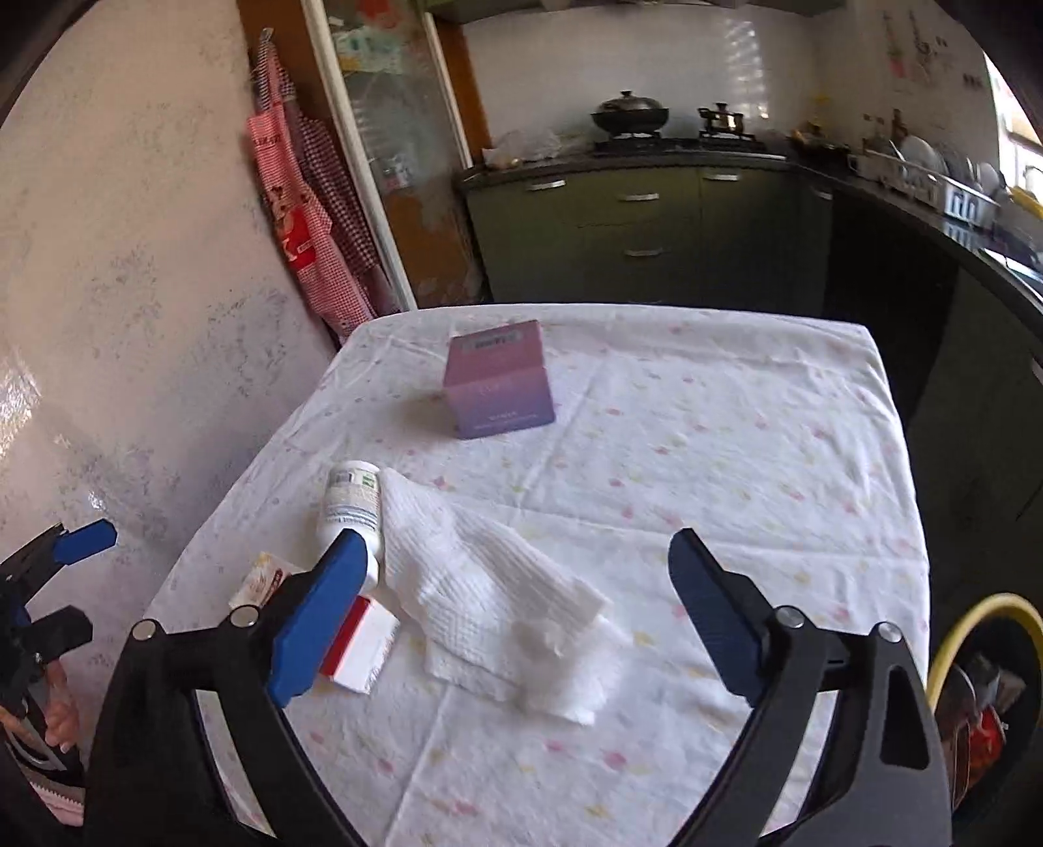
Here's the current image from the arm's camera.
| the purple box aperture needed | 76 millimetres |
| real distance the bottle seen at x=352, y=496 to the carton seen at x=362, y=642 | 96 millimetres |
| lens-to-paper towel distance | 207 millimetres |
